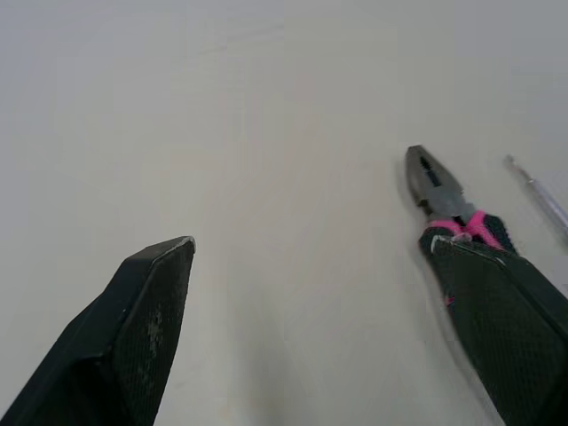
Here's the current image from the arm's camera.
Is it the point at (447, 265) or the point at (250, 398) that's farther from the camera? The point at (250, 398)
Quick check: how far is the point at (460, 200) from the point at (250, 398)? Approx. 154 millimetres
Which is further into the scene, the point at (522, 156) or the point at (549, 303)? The point at (522, 156)
